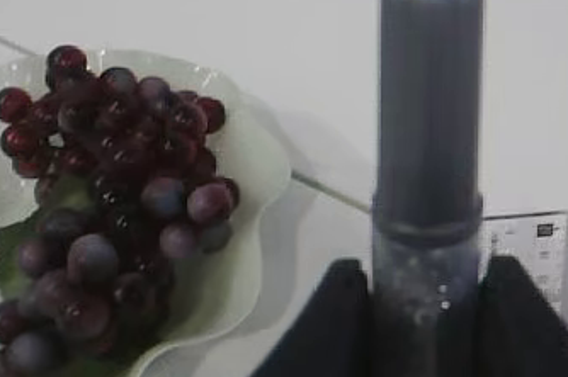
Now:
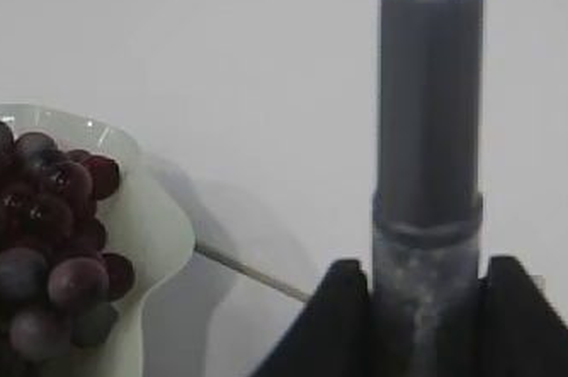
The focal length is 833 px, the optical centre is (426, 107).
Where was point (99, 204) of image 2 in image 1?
[208, 137]
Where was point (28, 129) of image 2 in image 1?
[145, 74]
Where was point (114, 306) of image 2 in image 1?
[230, 221]
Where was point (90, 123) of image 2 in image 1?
[197, 68]
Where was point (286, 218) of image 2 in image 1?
[355, 145]
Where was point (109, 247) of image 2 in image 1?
[219, 171]
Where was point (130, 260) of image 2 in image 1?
[236, 183]
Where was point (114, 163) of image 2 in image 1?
[220, 103]
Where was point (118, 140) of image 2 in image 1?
[220, 82]
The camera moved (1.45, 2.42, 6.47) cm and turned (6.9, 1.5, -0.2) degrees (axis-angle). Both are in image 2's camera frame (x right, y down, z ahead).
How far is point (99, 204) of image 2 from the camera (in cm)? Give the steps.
In image 1: (208, 137)
Lens distortion: small
With the camera's turn undone = (208, 137) rotated by (-6.9, -1.5, 0.2) degrees = (182, 238)
Disparity in x = 182 - 99 = 83 px
Pixels from centre = 182 - 426 = -244 px
Depth = (focal length * move right - pixels from centre * move ahead) / disparity = (833 * 1.45 - (-244) * 6.47) / 83 = (1207.85 - (-1578.68)) / 83 = 2786.53 / 83 = 33.6 cm
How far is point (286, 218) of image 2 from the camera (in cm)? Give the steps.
In image 1: (355, 145)
Lens distortion: small
With the camera's turn undone = (355, 145) rotated by (-6.9, -1.5, 0.2) degrees = (332, 247)
Disparity in x = 332 - 286 = 46 px
Pixels from centre = 332 - 426 = -94 px
Depth = (focal length * move right - pixels from centre * move ahead) / disparity = (833 * 1.45 - (-94) * 6.47) / 46 = (1207.85 - (-608.18)) / 46 = 1816.03 / 46 = 39.5 cm
